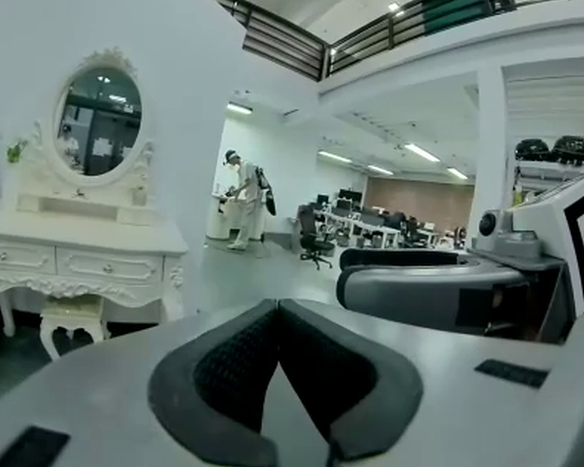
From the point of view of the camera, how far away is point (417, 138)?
3.25m

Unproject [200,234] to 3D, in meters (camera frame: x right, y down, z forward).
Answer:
(-0.441, 0.012, 1.028)

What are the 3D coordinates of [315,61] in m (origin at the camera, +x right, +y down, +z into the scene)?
(0.357, -2.210, 2.365)

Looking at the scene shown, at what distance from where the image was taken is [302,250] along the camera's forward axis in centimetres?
361.4

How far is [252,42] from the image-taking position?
6.239ft

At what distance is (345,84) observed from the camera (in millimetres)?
2173

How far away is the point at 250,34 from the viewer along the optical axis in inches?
73.37

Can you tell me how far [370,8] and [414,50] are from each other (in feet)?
7.00

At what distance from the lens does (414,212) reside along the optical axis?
463.7 centimetres

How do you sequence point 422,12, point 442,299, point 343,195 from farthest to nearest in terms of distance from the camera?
point 343,195
point 422,12
point 442,299

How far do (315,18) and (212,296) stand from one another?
13.270 ft

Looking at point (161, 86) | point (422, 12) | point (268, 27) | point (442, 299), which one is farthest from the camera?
point (268, 27)

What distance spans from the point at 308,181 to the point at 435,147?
2301mm

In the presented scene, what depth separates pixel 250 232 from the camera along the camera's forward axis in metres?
2.96

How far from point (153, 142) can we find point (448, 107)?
2.74 m

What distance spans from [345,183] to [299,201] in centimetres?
126.5

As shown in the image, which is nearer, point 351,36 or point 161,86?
point 161,86

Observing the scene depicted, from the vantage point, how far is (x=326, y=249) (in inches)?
135.77

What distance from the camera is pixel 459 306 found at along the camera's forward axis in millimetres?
90

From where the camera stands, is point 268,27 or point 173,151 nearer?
point 173,151

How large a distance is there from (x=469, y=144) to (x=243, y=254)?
12.780 ft

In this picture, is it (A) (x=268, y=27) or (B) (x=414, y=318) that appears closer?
(B) (x=414, y=318)

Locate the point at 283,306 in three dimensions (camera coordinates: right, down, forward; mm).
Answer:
(-4, 35, 106)
